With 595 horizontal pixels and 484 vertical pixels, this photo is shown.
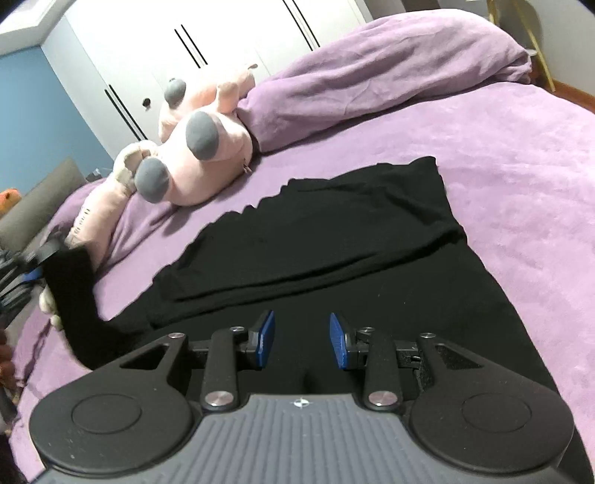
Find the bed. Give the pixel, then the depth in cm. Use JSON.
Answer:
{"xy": [521, 167], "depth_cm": 22.3}

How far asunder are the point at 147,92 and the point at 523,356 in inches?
99.11

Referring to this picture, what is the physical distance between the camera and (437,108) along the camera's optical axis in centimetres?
39.9

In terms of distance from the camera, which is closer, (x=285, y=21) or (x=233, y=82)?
(x=233, y=82)

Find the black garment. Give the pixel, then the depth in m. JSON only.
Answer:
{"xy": [316, 231], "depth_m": 0.304}

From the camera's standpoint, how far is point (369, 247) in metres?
0.247

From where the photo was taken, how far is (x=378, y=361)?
0.240ft

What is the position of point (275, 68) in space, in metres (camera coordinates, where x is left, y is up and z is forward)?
(0.203, 1.366, 1.718)

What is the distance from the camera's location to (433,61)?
40.3 cm

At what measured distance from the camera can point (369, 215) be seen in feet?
0.917

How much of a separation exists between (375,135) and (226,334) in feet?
1.427

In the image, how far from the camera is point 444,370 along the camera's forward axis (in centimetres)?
6.3

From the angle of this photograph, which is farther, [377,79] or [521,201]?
[377,79]

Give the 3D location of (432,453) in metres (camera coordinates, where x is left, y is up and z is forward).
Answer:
(-0.024, -0.038, 0.038)

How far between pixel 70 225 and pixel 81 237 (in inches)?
10.70

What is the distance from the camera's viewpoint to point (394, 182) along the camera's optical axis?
29.6cm

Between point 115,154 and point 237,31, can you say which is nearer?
point 237,31

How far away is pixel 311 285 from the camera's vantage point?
0.253 metres

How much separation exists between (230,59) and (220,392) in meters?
2.222
